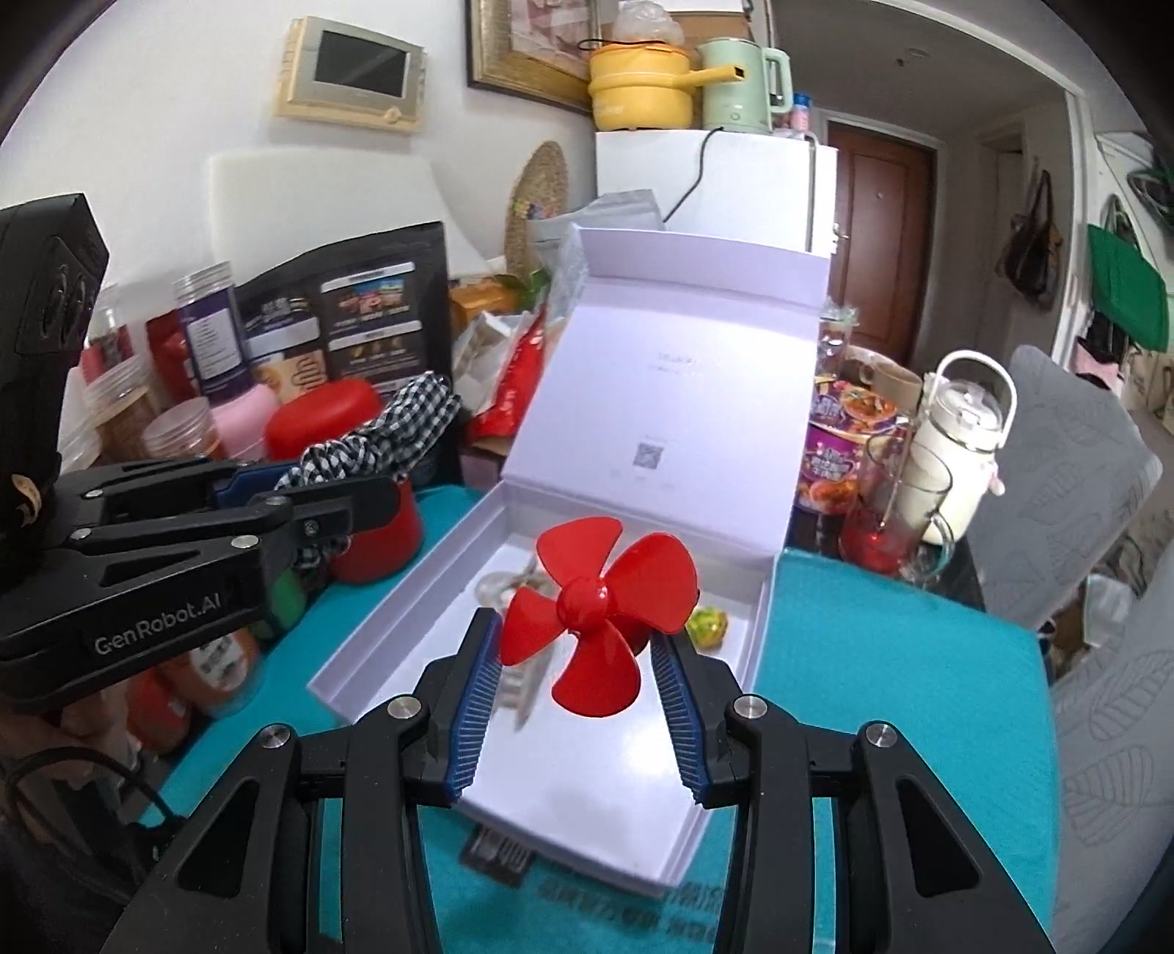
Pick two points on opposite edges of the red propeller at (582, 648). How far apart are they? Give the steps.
Real span ≈ 4.0 cm
Edges: (559, 704), (626, 549)
Span in the image = √((626 − 559)² + (704 − 549)²) = 169 px
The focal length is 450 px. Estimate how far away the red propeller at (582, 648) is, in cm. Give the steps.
Distance from the camera = focal length × real span / span in the image = 450 × 4.0 / 169 = 10.7 cm
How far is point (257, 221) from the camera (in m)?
0.323
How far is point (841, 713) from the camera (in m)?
0.237
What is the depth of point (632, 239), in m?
0.352
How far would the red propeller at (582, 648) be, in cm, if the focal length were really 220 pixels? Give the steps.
Distance from the camera = focal length × real span / span in the image = 220 × 4.0 / 169 = 5.2 cm
